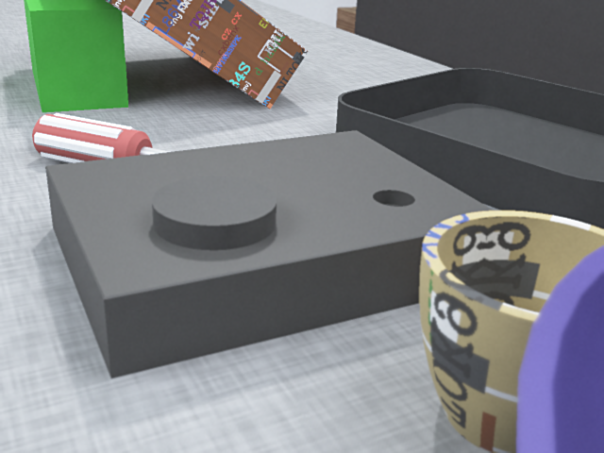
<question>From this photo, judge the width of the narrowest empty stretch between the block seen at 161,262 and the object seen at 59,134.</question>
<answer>0.7 in</answer>
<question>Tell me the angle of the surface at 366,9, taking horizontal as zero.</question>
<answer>90 deg</answer>
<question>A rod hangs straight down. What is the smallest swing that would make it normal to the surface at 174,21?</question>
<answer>90 deg</answer>
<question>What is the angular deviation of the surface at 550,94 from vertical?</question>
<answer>0 deg</answer>
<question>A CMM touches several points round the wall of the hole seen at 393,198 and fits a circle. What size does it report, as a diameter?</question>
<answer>0.6 in</answer>
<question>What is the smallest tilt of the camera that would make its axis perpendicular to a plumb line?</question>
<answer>26 deg</answer>
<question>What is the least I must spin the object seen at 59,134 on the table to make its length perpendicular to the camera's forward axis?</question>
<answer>23 deg</answer>
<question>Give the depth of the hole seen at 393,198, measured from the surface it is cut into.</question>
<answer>0.2 in</answer>
